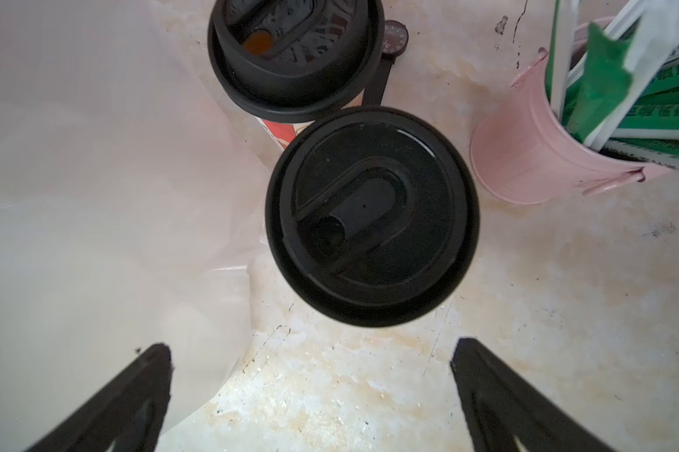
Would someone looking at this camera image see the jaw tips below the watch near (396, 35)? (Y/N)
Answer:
Y
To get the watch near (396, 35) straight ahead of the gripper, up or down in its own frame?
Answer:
up
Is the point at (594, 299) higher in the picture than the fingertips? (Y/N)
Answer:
Y
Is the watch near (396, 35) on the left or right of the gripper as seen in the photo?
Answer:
right
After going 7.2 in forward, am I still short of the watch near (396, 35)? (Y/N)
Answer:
Y
